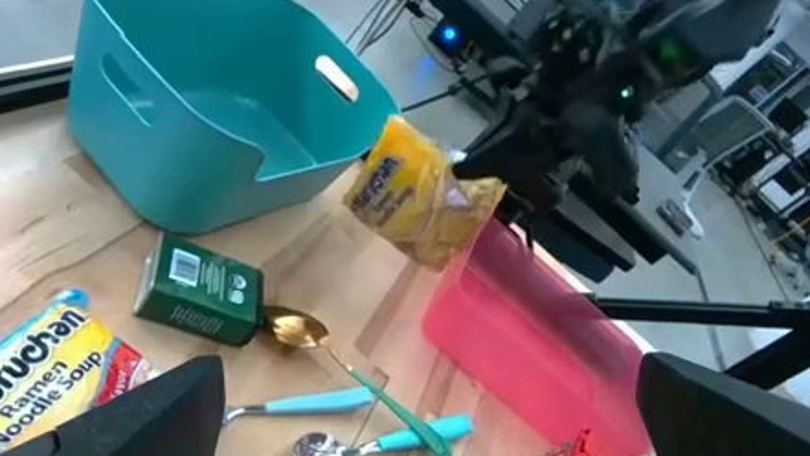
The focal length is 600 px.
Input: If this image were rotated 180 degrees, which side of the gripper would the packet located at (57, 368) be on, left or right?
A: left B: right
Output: B
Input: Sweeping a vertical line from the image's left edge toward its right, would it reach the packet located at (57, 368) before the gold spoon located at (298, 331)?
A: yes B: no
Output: A
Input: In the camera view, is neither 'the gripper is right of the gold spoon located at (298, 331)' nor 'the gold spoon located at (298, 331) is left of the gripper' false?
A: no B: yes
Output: B
